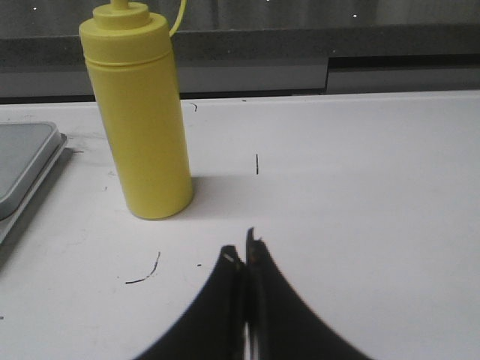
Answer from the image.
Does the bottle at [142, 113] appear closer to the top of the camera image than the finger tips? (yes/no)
yes
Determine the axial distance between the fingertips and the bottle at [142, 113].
170 millimeters
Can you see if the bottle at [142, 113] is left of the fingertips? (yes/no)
yes
